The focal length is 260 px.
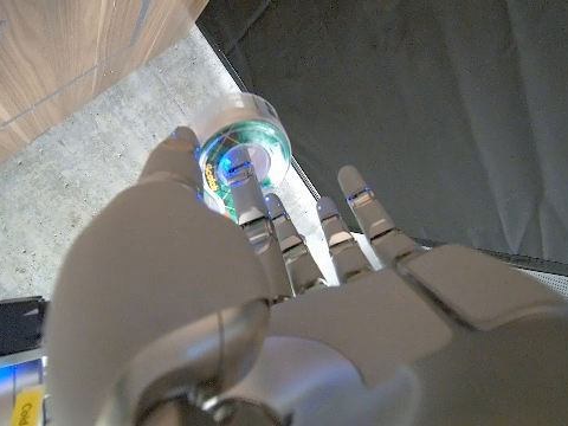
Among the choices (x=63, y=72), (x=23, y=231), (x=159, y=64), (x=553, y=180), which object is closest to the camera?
(x=63, y=72)

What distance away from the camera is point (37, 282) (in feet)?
1.968

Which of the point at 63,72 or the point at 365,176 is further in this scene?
the point at 365,176

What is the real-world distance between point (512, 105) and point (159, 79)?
2.770ft

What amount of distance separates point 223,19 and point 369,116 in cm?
49.6

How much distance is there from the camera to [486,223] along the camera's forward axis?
2.151 feet

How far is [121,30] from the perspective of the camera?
1.437 ft

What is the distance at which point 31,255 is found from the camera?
593 mm

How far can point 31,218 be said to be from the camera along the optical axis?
59.5 centimetres

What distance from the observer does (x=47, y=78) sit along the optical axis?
0.395 m

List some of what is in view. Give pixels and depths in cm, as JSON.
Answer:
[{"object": "dark curtain", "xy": [471, 107], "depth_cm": 51.1}]

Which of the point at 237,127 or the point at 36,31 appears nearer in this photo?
the point at 237,127

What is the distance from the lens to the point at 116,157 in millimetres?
705

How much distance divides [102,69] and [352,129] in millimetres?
594

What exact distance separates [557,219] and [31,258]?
1141 mm

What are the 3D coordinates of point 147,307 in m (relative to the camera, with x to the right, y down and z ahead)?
(-0.023, 0.014, 0.042)

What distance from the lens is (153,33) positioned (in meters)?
0.576

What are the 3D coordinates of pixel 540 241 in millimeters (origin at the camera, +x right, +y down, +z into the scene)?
(568, 60, 602)
